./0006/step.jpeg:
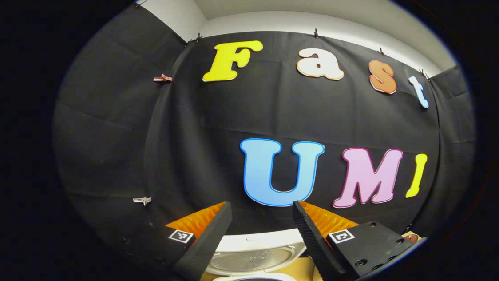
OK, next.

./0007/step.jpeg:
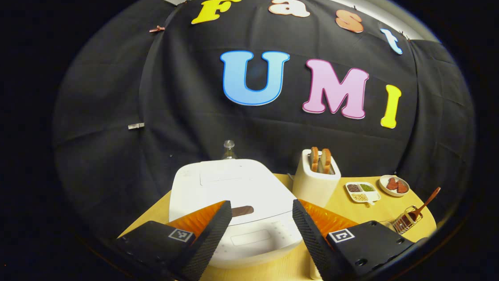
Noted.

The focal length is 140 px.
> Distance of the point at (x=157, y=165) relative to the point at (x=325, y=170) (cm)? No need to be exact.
Approx. 92 centimeters.
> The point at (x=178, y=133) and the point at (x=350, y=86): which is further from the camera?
The point at (x=178, y=133).
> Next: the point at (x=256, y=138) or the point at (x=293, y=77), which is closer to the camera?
The point at (x=293, y=77).
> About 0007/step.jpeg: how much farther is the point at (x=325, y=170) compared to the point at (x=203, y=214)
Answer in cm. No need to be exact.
Approx. 27 centimeters.
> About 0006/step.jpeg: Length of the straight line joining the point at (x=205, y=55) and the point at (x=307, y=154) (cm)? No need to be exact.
Approx. 82 centimeters.
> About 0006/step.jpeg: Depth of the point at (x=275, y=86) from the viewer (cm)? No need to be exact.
Approx. 56 centimeters.
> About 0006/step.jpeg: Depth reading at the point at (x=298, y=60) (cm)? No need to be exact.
Approx. 55 centimeters.
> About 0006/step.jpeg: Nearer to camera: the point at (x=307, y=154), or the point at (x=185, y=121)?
The point at (x=307, y=154).
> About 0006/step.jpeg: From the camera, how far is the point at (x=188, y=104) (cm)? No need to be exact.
Approx. 64 centimeters.
